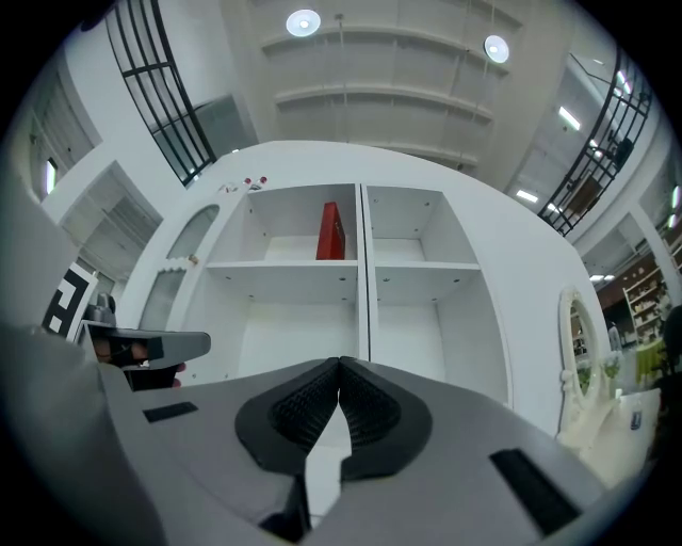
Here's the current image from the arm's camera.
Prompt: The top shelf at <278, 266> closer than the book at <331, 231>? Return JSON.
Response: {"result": true}

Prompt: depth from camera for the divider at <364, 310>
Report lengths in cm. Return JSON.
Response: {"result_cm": 28.2}

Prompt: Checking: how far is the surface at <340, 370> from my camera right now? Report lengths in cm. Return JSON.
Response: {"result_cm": 10.0}

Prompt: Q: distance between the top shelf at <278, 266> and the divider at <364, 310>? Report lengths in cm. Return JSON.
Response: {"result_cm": 20.5}

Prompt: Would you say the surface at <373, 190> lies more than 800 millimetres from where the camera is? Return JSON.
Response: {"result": false}

